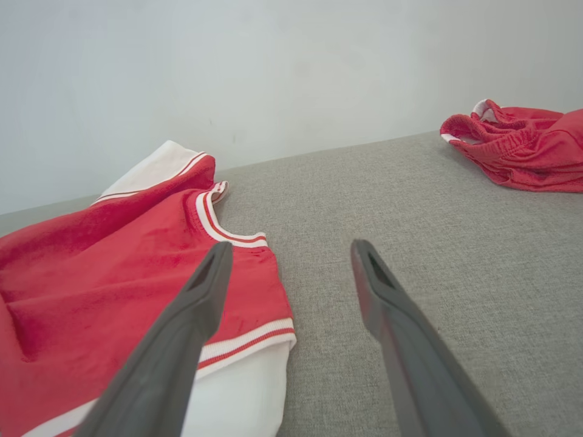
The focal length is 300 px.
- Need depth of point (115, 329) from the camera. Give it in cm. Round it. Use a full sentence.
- Seen from the camera, point (115, 329) lies at a depth of 19 cm.
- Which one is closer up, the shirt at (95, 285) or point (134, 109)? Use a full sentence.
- Of the shirt at (95, 285) and point (134, 109), the lower depth value goes to the shirt at (95, 285).
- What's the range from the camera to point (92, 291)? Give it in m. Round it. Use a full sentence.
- The camera sees point (92, 291) at a depth of 0.21 m.
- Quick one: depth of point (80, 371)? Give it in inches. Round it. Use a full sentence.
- Measured from the camera, point (80, 371) is 6 in away.
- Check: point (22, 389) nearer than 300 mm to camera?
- yes
